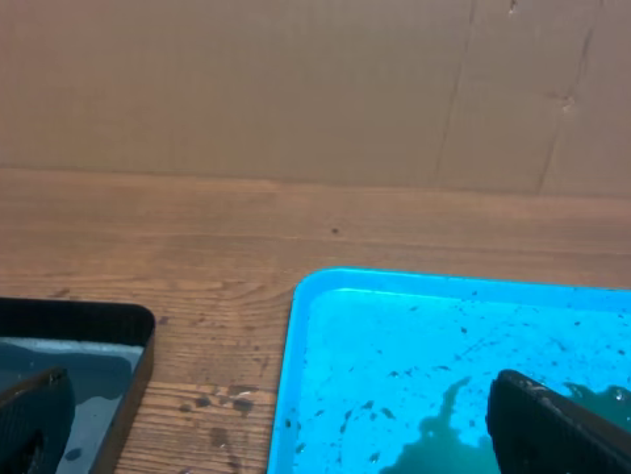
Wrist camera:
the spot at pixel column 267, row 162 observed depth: 611mm.
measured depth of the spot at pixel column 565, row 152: 601mm.
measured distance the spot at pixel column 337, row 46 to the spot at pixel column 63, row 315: 436mm.
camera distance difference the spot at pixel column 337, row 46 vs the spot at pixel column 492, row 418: 440mm.
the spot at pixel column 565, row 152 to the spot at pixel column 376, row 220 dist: 290mm.
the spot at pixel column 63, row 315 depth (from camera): 298mm.
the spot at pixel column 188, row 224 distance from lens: 490mm.
